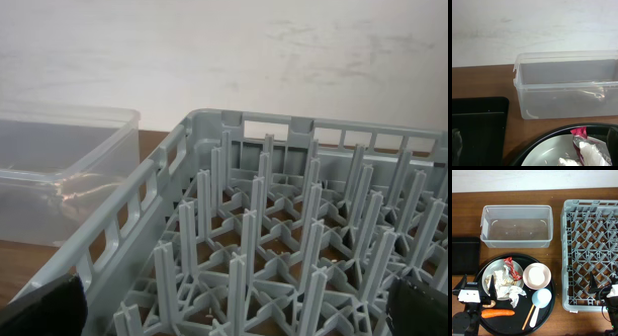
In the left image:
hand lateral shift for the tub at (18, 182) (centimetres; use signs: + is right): -20.1
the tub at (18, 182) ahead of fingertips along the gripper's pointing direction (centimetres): 19.3
